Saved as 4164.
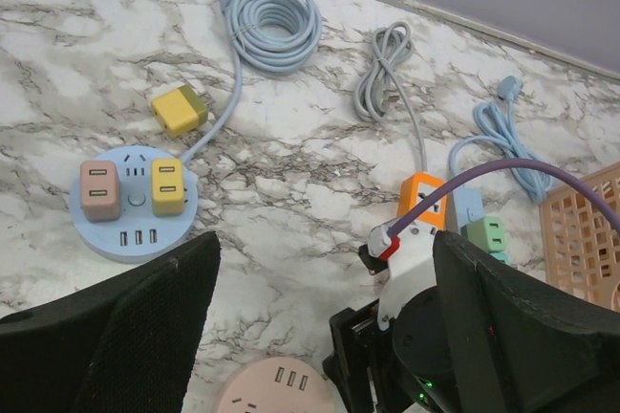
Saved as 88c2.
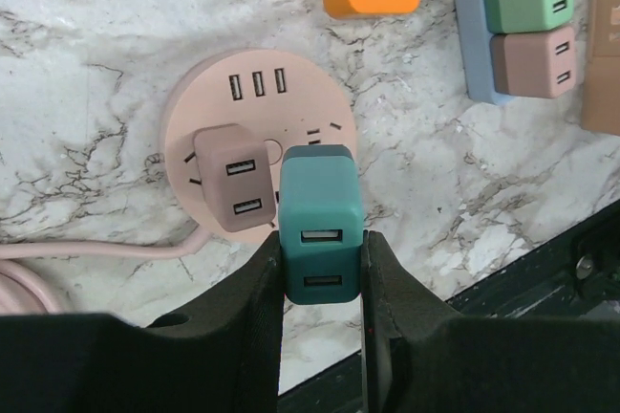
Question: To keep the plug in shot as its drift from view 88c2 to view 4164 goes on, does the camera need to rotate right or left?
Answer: Left

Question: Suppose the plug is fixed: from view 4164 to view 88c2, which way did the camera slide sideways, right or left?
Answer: Left

